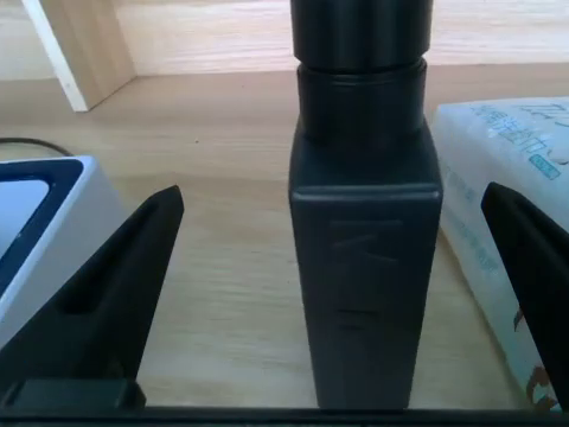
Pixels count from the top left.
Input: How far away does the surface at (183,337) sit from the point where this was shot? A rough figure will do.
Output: 172 mm
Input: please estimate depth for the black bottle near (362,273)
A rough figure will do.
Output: 88 mm
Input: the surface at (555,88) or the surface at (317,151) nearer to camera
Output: the surface at (317,151)
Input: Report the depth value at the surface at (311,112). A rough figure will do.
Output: 84 mm
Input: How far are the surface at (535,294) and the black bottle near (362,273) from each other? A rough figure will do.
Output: 44 mm
